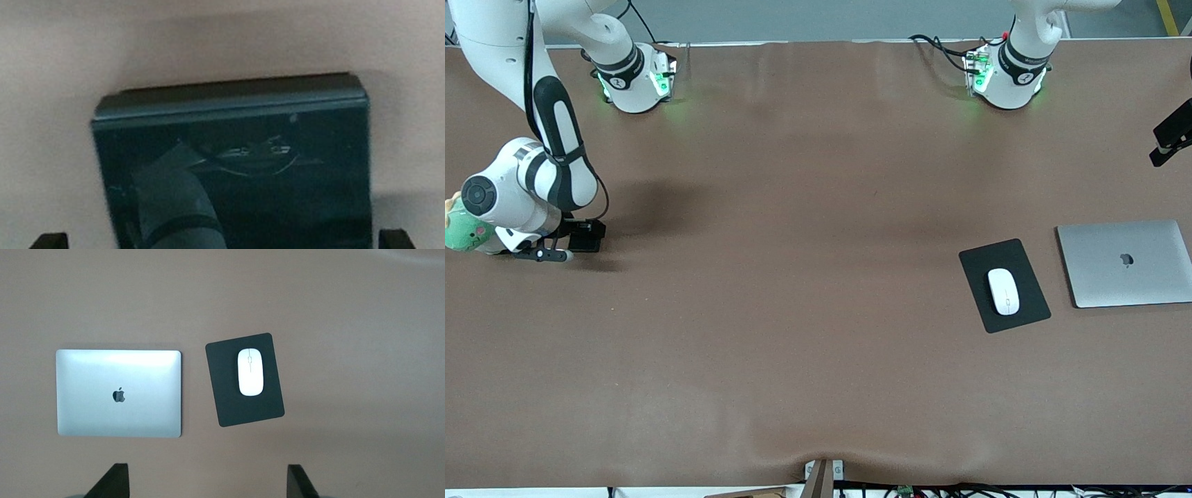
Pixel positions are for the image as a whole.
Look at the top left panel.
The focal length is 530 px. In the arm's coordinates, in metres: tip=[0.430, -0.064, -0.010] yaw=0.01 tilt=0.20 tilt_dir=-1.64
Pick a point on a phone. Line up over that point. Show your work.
Phone: at (236, 225)
Spot straight below the gripper: (224, 241)
Error right in the image ~ 0.004 m
Error up in the image ~ 0.017 m
Image right, in the arm's axes = (cos(yaw), sin(yaw)) = (cos(0.01), sin(0.01)) = (1.000, 0.010)
Image up, in the arm's axes = (-sin(yaw), cos(yaw)) = (-0.010, 1.000)
Move = error right * image right + error up * image up = 0.004 * (1.000, 0.010) + 0.017 * (-0.010, 1.000) = (0.004, 0.017) m
Target = tip + move = (0.430, -0.064) + (0.004, 0.017) = (0.434, -0.047) m
Distance to move = sqrt(0.004**2 + 0.017**2) = 0.017 m
Lined up before the move (within 0.02 m)? 0.017 < 0.02, so yes
